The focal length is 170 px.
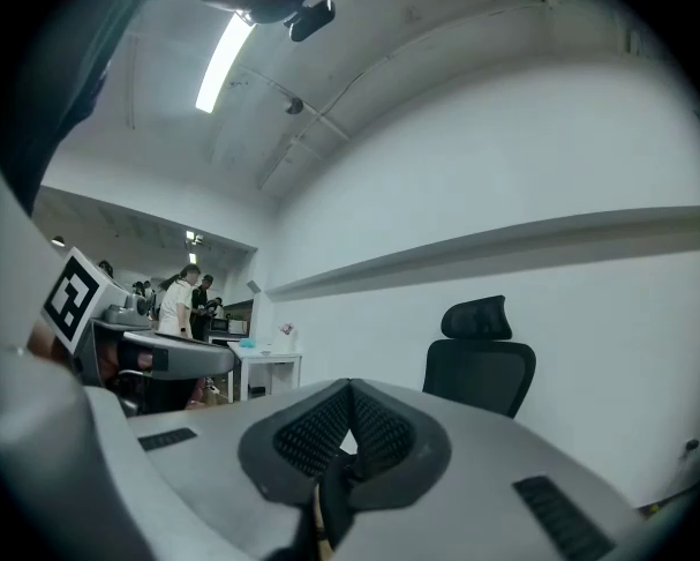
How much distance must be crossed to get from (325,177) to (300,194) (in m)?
0.572

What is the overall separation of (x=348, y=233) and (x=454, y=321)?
889mm

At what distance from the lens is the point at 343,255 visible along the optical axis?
1221 millimetres

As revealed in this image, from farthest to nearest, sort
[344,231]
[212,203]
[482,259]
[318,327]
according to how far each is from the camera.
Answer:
[212,203] → [318,327] → [344,231] → [482,259]

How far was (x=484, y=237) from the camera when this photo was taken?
643 mm

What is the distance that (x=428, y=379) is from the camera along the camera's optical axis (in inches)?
27.42

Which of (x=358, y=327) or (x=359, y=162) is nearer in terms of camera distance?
(x=358, y=327)

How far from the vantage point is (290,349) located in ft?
5.337

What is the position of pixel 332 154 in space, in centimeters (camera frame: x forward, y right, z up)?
(187.6, -21.8, 154.3)

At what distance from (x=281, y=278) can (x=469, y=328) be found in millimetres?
1821

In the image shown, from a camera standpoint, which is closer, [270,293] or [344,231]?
[344,231]

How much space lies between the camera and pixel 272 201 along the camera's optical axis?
105.74 inches

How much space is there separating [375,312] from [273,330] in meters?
1.613

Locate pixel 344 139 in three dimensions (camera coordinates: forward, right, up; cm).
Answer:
(165.8, -7.3, 158.1)

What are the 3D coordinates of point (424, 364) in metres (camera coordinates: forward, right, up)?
(0.786, 0.378, -0.422)

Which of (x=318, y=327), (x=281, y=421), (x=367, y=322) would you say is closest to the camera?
(x=281, y=421)

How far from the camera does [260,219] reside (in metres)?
2.475

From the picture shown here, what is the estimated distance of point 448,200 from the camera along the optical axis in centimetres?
75.6

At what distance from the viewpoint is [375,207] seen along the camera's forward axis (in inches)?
43.81

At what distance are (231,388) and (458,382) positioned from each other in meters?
2.179

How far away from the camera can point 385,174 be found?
1.124 meters

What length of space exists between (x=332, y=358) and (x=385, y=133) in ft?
6.335

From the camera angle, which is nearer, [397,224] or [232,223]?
[397,224]
